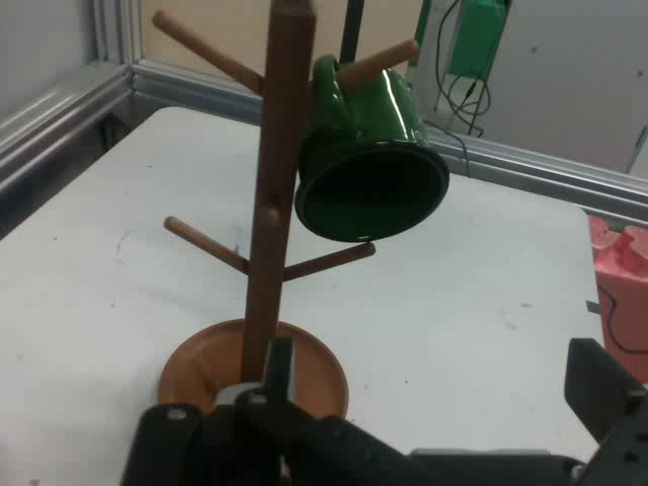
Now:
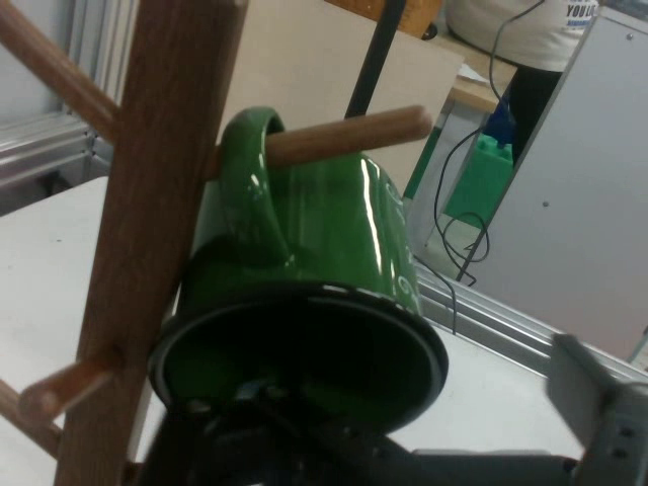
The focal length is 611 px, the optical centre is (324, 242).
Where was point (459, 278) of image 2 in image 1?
[469, 133]
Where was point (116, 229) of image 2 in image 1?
[269, 137]
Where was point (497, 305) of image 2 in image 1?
[502, 147]
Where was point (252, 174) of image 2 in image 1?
[333, 93]
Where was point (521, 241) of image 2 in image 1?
[518, 87]
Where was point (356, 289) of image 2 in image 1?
[393, 140]
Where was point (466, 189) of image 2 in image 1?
[466, 45]
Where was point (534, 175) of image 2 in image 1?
[519, 25]
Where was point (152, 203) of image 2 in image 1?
[285, 120]
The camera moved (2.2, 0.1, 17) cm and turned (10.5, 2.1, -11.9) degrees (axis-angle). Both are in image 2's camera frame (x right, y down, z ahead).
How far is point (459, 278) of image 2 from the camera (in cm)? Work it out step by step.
Match in image 1: (469, 133)
Lens distortion: small
Without the rotation = (469, 133) rotated by (-10.5, -2.1, 11.9) degrees = (452, 275)
Parallax in x = 452 − 459 = -7 px, too small to triangulate
Depth by eye ≈ 108.9 cm
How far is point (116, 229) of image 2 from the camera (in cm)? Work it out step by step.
Match in image 1: (269, 137)
Lens distortion: small
Without the rotation = (269, 137) rotated by (-10.5, -2.1, 11.9) degrees = (259, 238)
Parallax in x = 259 − 116 = 143 px
Pixels from centre = 259 − 324 = -65 px
Depth = (focal length × move right − pixels from centre × move ahead) / parallax = (611 × 2.2 − (-65) × 17) / 143 = (1344.2 − (-1105)) / 143 = 2449.2 / 143 = 17.1 cm
